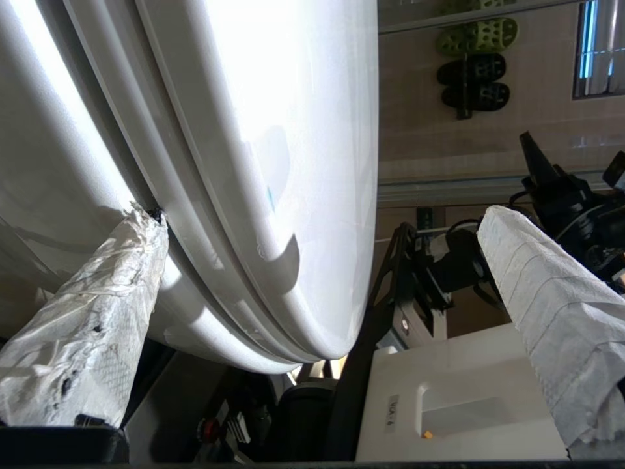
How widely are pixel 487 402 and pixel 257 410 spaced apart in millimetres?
378

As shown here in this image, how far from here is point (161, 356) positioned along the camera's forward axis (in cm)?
38.8

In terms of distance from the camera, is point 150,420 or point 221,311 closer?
point 221,311

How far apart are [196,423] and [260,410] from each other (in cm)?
19.5

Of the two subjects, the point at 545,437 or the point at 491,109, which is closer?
the point at 545,437

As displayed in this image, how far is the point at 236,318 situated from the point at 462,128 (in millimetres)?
1499

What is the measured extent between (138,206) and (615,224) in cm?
62.4

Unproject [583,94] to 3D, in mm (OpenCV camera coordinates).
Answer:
(855, -445, 1390)

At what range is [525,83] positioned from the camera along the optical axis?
141.7 centimetres

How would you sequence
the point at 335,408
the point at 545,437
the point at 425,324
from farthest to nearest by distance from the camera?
the point at 425,324 → the point at 335,408 → the point at 545,437

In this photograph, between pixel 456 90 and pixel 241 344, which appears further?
pixel 456 90

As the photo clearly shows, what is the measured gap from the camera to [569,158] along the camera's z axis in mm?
1433

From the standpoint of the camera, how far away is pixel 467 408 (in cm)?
37.1

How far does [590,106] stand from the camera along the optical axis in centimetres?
139.5

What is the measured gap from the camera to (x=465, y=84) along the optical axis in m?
1.450

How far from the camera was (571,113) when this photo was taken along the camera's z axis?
4.625ft

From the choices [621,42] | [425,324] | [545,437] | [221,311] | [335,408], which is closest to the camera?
[221,311]

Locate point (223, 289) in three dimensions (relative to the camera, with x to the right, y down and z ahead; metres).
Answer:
(-0.032, 0.020, 0.151)

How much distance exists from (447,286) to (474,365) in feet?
0.848

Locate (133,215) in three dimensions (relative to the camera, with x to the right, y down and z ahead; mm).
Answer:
(-51, -5, 118)

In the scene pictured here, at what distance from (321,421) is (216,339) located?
1.025ft

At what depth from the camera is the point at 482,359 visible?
1.262 ft

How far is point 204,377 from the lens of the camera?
0.482 meters
